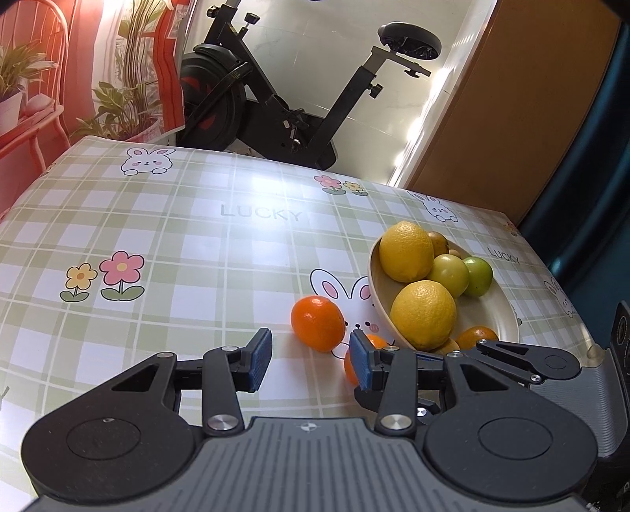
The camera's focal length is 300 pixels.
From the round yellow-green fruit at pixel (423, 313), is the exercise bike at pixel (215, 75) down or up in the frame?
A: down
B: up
B

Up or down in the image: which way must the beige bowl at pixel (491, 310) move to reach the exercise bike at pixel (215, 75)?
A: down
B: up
B

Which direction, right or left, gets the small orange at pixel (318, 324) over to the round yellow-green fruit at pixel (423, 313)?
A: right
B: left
A

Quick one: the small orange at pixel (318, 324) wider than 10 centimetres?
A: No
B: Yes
A

